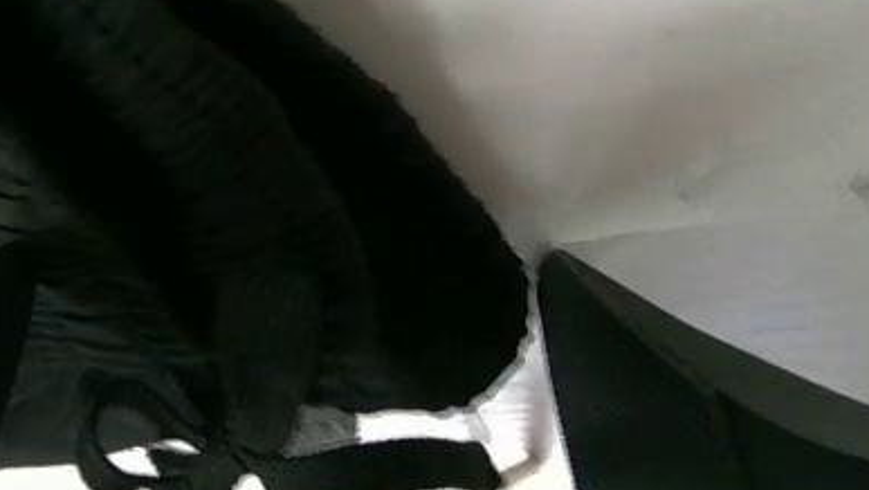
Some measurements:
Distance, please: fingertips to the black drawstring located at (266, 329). 0.5 inches away.
